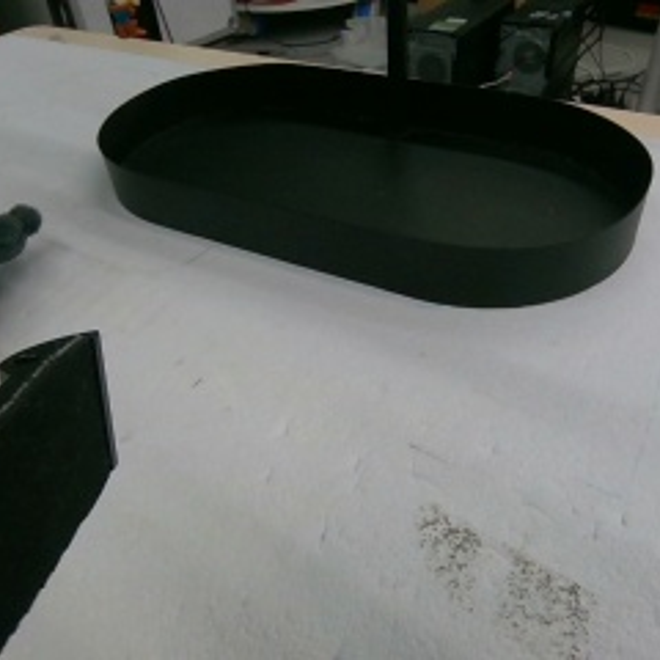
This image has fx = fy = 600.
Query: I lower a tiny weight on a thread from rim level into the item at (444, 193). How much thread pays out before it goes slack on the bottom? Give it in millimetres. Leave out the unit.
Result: 28
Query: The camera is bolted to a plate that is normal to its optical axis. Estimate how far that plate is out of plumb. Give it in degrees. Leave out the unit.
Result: 42
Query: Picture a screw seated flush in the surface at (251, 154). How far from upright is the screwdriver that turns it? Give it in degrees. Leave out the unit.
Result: 1
